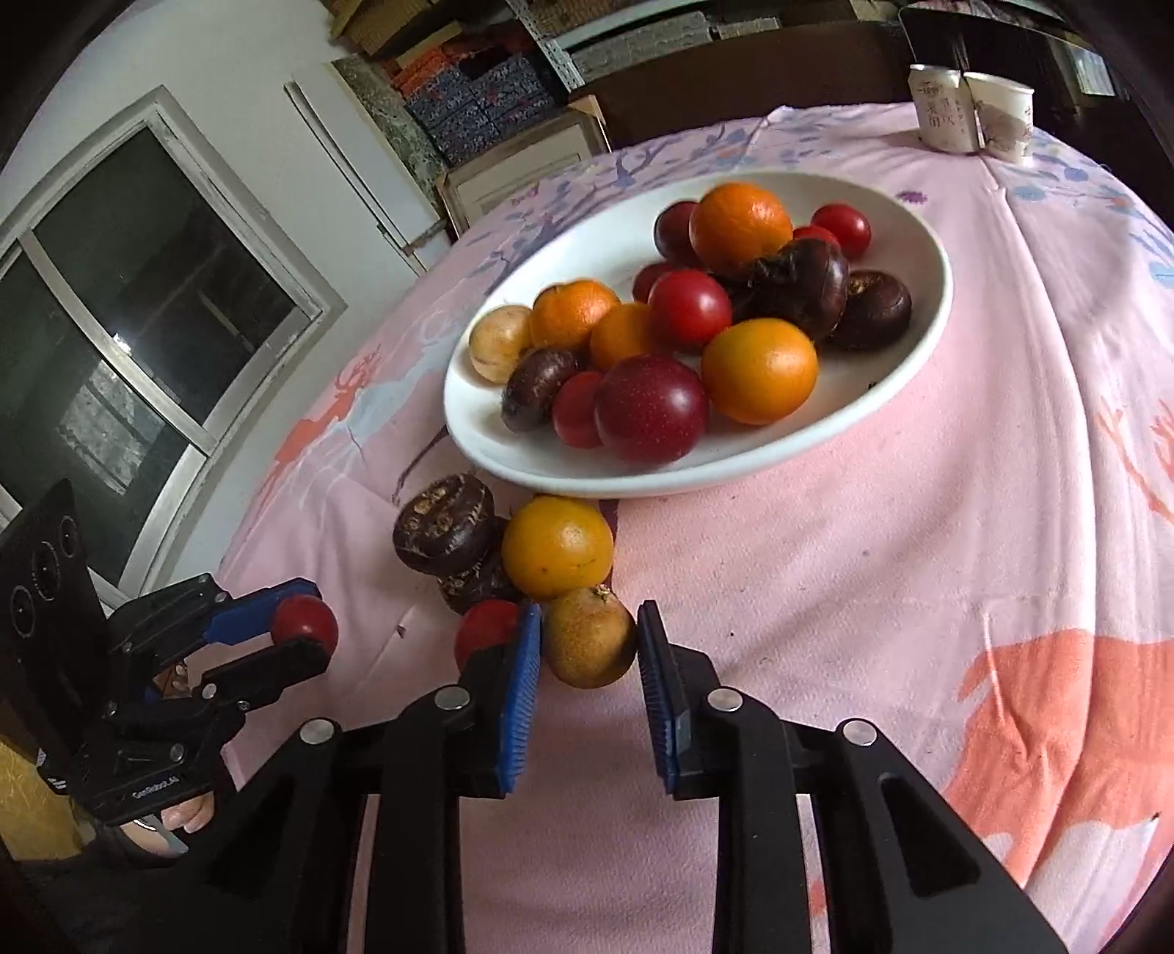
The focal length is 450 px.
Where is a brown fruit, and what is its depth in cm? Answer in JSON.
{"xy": [588, 637], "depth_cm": 11.6}
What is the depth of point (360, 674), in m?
0.182
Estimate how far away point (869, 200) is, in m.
0.165
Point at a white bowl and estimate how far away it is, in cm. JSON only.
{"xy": [910, 351], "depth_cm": 10.9}
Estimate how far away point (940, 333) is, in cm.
10.5
